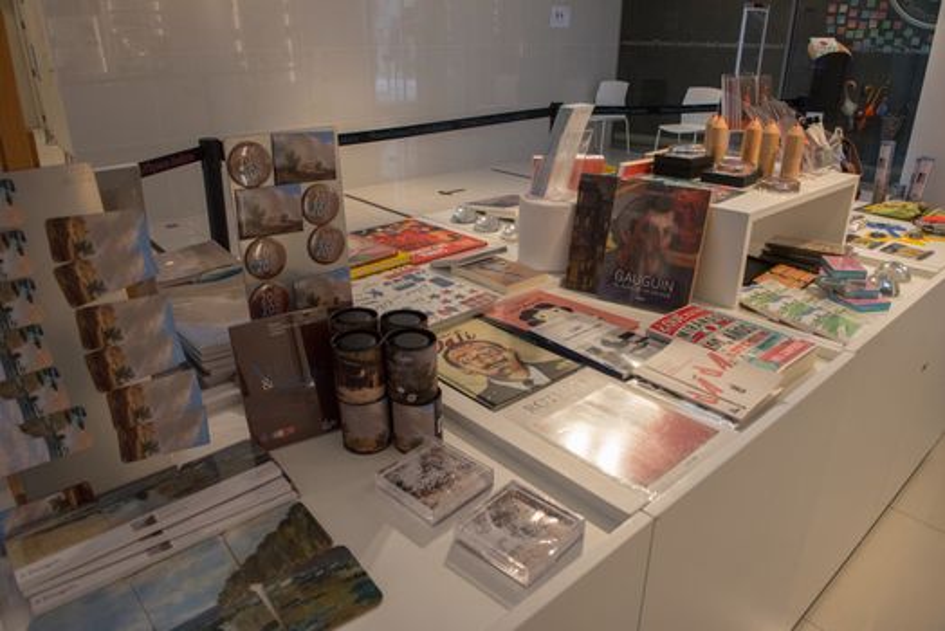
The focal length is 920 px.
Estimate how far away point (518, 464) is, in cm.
137.1
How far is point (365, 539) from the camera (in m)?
1.23
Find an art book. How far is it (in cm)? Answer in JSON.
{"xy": [624, 435], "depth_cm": 141.2}
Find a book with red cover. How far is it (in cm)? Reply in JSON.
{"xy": [576, 330], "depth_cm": 172.4}
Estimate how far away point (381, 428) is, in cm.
137.8
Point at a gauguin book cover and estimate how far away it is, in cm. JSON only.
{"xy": [637, 242], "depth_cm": 186.9}
